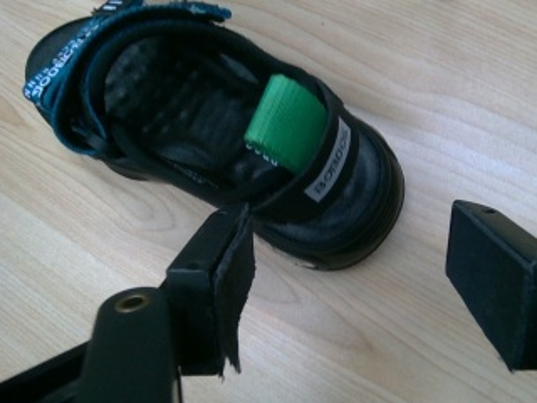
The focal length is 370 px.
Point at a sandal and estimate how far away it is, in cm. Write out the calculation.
Pixel: (163, 96)
Opposite edges: (51, 33), (402, 202)
Size in pixels = sqrt((402 - 51)^2 + (202 - 33)^2) = 390 px
Actual size: about 17.5 cm
Depth = focal length * actual size / size in pixels = 370 * 17.5 / 390 = 16.6 cm
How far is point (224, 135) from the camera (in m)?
0.168
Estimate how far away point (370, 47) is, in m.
0.195
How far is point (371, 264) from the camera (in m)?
0.172
